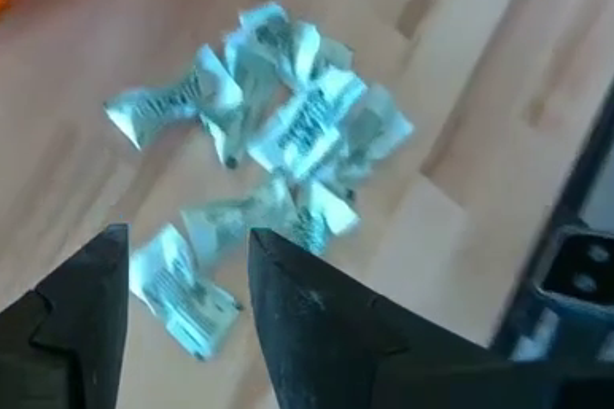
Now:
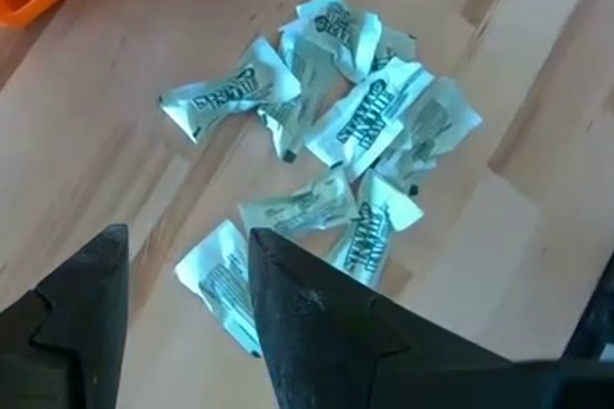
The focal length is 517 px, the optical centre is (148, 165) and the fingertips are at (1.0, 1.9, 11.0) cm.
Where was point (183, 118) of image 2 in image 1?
[127, 124]
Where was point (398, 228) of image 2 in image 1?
[334, 231]
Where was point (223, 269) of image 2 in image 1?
[166, 273]
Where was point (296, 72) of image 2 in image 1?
[239, 80]
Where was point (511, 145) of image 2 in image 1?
[440, 152]
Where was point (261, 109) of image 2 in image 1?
[204, 115]
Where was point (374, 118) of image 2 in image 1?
[312, 125]
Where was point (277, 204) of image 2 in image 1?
[219, 209]
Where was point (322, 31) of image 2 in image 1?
[263, 41]
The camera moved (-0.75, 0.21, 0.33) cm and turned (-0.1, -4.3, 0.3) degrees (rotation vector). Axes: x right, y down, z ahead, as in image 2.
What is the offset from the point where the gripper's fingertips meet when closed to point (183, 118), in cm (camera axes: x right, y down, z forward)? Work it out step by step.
Match in image 1: (127, 124)
Lens distortion: small
With the camera's turn undone = (127, 124) rotated by (0.1, 4.3, -0.3) degrees = (166, 123)
Disparity in x = 166 - 183 = -17 px
Pixels from centre = 166 - 148 = 18 px
Depth = (focal length * move right - pixels from centre * move ahead) / disparity = (517 * (-0.75) - 18 * 0.33) / (-17) = (-387.75 - 5.94) / (-17) = -393.69 / (-17) = 23.2 cm
Right of the camera = (x - centre x) * depth / focal length = (183 - 148) * 23.2 / 517 = 1.6 cm
Down from the camera = (y - centre y) * depth / focal length = (118 - 165) * 23.2 / 517 = -2.1 cm
Offset = (right, down, depth) - fingertips = (1.6, -2.1, 23.2) - (1.0, 1.9, 11.0) = (0.6, -4.0, 12.2) cm
Would the fingertips close on that exact spot? no
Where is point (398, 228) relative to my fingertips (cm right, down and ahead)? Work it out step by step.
Match in image 1: (334, 231)
Lens distortion: small
With the camera's turn undone = (334, 231) rotated by (0.1, 4.3, -0.3) degrees = (379, 231)
Disparity in x = 379 - 398 = -19 px
Pixels from centre = 379 - 148 = 231 px
Depth = (focal length * move right - pixels from centre * move ahead) / disparity = (517 * (-0.75) - 231 * 0.33) / (-19) = (-387.75 - 76.23) / (-19) = -463.98 / (-19) = 24.4 cm
Right of the camera = (x - centre x) * depth / focal length = (398 - 148) * 24.4 / 517 = 11.8 cm
Down from the camera = (y - centre y) * depth / focal length = (228 - 165) * 24.4 / 517 = 3.0 cm
Offset = (right, down, depth) - fingertips = (11.8, 3.0, 24.4) - (1.0, 1.9, 11.0) = (10.8, 1.1, 13.4) cm
Would the fingertips close on that exact spot? no
